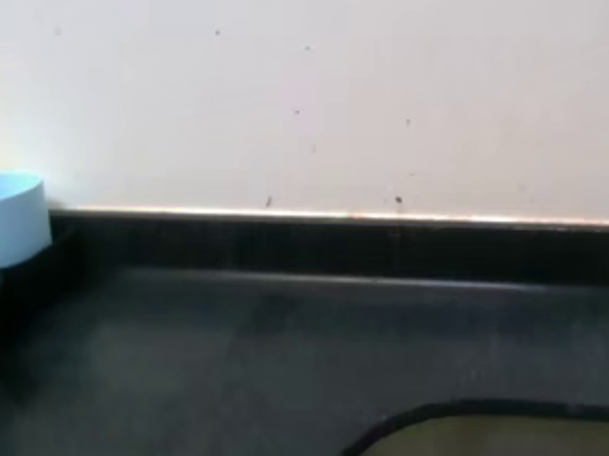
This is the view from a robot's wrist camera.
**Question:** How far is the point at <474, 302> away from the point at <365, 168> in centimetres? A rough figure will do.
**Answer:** 13

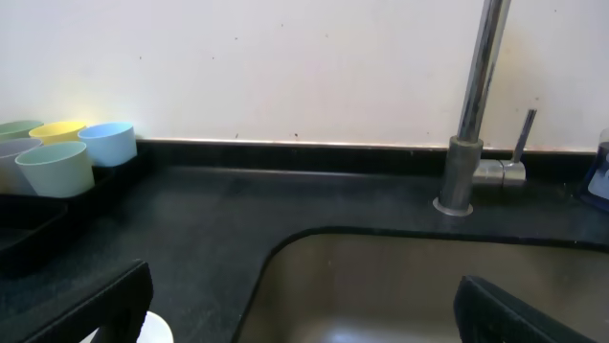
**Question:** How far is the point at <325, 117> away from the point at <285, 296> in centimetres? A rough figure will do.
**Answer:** 27

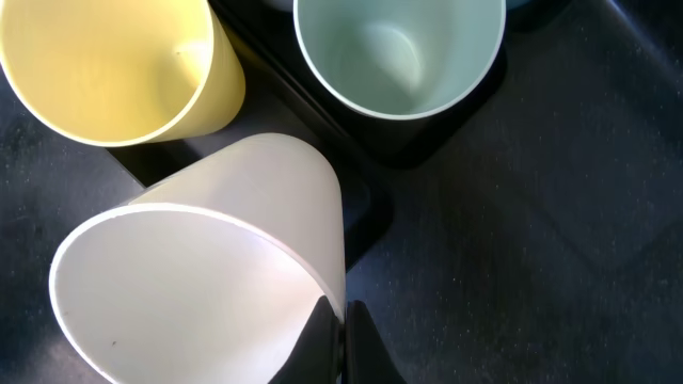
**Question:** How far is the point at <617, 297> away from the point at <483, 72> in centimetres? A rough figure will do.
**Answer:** 19

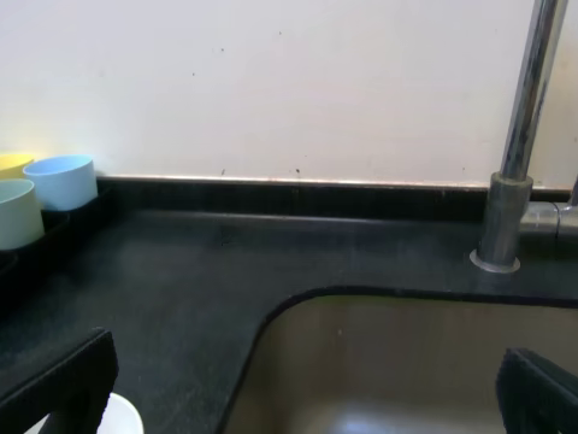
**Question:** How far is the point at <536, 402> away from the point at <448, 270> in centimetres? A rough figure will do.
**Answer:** 35

